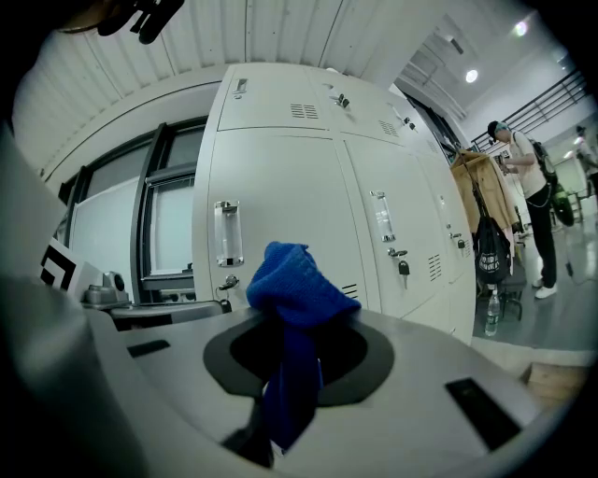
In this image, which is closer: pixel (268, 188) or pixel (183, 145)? pixel (268, 188)
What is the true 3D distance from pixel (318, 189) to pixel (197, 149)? 1.630 m
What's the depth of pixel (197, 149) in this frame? 1.151 m
